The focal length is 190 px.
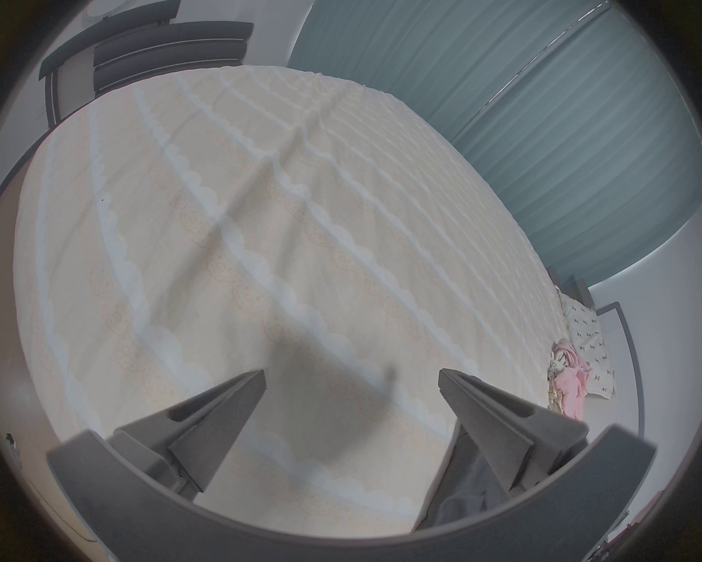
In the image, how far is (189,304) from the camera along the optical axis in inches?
3.58

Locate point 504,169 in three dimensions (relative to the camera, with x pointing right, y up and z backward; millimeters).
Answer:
(1050, 760, -953)

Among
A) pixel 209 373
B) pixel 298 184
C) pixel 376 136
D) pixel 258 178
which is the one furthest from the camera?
pixel 376 136

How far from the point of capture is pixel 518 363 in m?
0.246

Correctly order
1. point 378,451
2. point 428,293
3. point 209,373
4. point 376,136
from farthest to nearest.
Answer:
point 376,136, point 428,293, point 378,451, point 209,373

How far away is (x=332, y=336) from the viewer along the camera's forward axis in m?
0.127

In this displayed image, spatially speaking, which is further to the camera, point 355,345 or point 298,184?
point 298,184

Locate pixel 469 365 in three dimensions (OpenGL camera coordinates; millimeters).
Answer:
(135, -96, -182)

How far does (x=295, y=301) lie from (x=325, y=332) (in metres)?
0.029

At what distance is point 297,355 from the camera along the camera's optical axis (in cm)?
11.1

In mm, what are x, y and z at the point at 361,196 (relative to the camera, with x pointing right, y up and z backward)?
(13, 97, -206)

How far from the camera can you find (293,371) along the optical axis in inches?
4.18

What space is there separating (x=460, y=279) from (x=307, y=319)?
0.215 meters

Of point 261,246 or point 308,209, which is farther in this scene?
point 308,209

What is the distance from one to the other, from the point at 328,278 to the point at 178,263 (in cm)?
10.4

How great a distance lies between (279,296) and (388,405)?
11.1 centimetres

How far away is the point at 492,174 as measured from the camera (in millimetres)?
1021

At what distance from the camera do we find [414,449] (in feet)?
0.378

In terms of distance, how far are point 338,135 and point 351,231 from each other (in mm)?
196

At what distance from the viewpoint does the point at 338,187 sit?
0.192m

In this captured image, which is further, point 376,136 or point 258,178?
point 376,136

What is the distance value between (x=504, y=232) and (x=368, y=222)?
60.6 cm

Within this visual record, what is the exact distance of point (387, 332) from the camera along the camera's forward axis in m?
0.149
